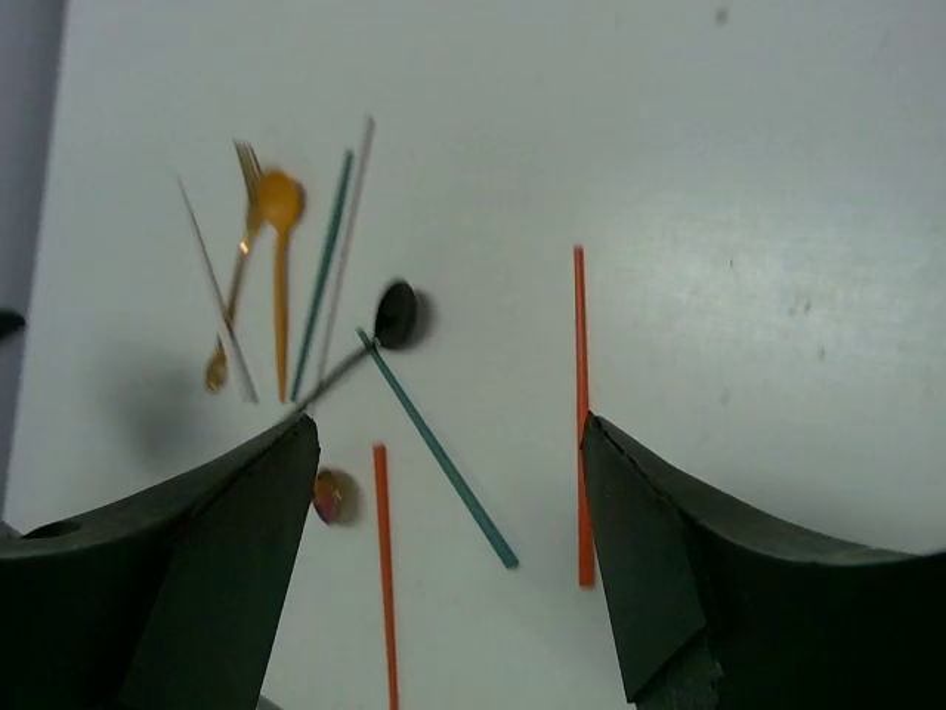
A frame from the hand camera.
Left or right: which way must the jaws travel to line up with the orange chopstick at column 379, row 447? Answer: left
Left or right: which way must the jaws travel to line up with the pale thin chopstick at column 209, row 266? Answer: left
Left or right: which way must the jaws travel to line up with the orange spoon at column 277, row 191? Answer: left
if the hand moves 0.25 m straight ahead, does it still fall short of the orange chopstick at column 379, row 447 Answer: No.
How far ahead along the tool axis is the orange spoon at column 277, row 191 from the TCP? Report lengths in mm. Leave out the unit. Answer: 296
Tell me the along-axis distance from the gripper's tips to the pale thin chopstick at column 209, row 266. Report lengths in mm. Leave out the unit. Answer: 294
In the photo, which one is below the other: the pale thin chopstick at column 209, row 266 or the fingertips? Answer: The fingertips.
